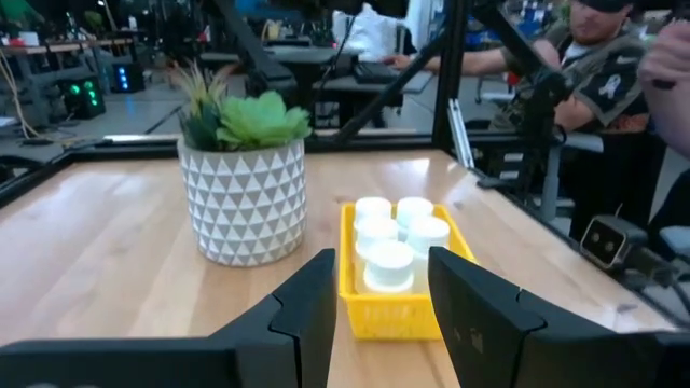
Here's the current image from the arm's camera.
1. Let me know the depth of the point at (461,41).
Around 671 mm.
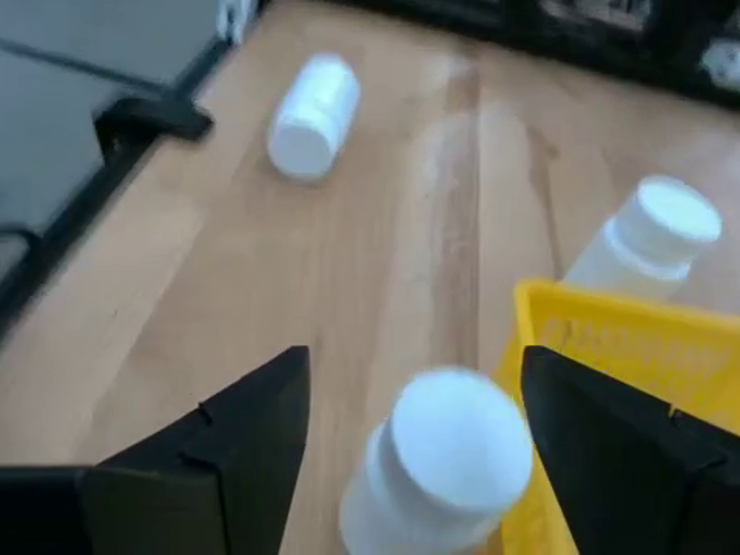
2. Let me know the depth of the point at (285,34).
Around 388 mm.
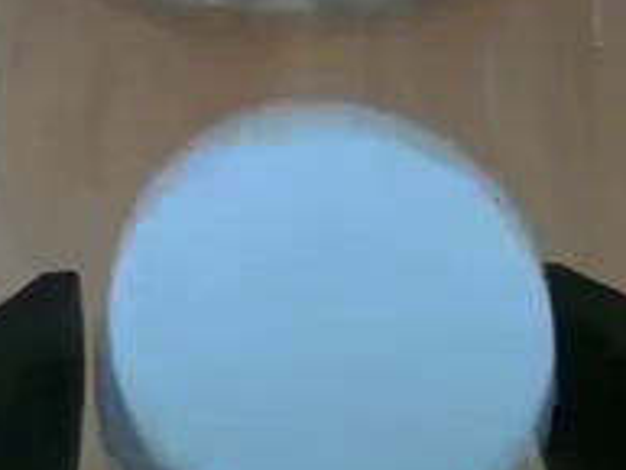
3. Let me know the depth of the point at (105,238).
Around 160 mm.
